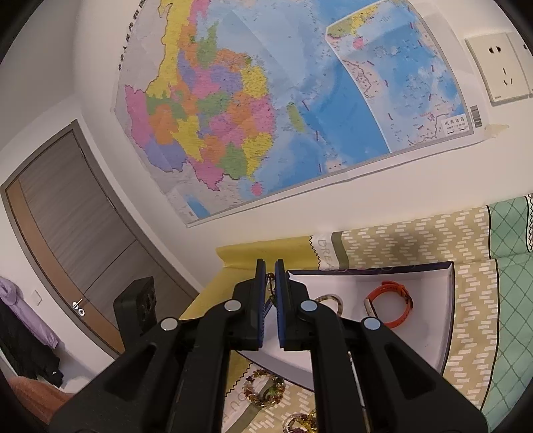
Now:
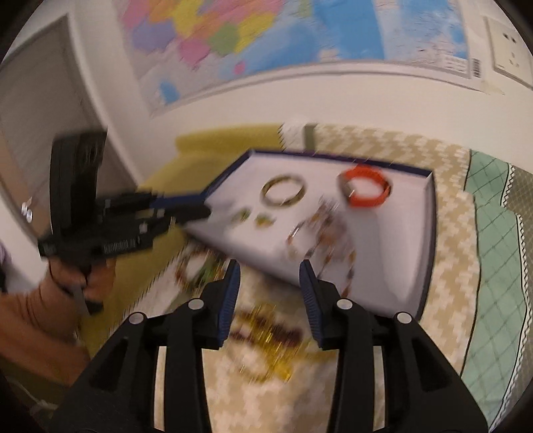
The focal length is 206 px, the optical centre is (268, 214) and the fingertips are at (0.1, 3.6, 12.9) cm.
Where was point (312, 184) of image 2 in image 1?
[347, 301]
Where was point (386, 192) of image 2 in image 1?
[409, 306]
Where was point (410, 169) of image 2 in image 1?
[431, 266]
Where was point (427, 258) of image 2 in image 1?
[445, 351]
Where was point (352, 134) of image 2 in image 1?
[376, 234]
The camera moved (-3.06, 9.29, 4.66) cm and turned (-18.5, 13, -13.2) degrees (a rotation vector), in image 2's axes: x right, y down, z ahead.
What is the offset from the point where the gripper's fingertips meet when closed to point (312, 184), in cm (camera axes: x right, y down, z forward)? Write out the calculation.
In image 1: (347, 301)
Lens distortion: too large to triangulate
Estimated depth ≈ 27.5 cm
Right of the camera = (x − centre x) × depth ÷ focal length = (312 − 268) × 27.5 ÷ 206 = 5.9 cm
Down from the camera = (y − centre y) × depth ÷ focal length = (184 − 214) × 27.5 ÷ 206 = -4.0 cm
From the fingertips = (right, down, depth) − fingertips = (5.9, -4.0, 27.5) − (0.1, 3.6, 12.9) = (5.8, -7.6, 14.6) cm
Between the fingers? no
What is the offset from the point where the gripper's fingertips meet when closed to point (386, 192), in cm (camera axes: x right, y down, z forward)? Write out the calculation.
In image 1: (409, 306)
Lens distortion: too large to triangulate
Estimated depth ≈ 20.9 cm
Right of the camera ≈ 13.7 cm
Down from the camera ≈ -2.5 cm
From the fingertips = (right, down, depth) − fingertips = (13.7, -2.5, 20.9) − (0.1, 3.6, 12.9) = (13.6, -6.1, 8.0) cm
Between the fingers? no
